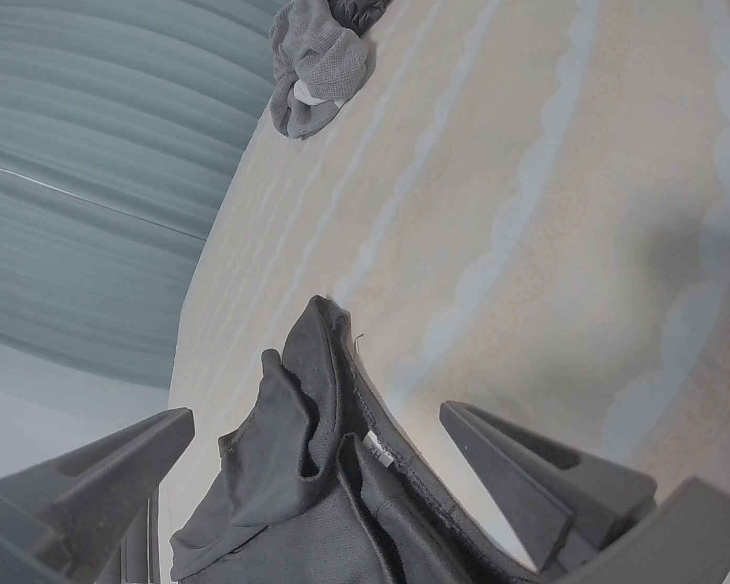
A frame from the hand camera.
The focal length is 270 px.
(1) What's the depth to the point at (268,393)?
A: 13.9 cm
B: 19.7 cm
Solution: B
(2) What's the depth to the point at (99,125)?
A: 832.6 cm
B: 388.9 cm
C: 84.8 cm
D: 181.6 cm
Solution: C
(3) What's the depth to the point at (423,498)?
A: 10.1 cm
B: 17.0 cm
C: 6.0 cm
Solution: A
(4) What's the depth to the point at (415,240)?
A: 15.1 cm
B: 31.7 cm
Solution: A
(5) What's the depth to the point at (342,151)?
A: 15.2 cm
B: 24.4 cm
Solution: B
